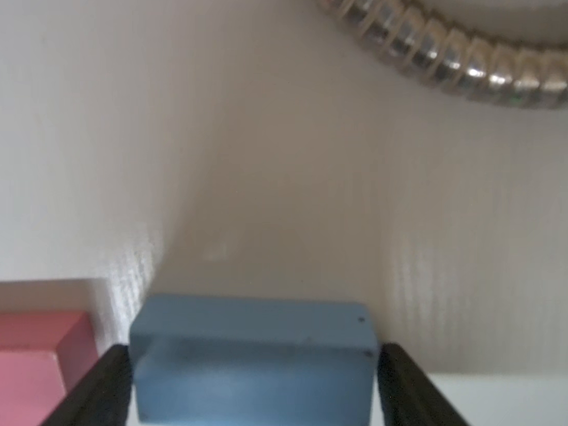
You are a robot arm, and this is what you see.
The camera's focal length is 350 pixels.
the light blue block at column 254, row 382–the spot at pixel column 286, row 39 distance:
3 in
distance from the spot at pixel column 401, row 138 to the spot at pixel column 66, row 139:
3 in
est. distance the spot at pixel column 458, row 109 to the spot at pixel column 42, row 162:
4 in
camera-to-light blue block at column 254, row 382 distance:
4 in
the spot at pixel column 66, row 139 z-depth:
3 in
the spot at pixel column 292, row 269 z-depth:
4 in
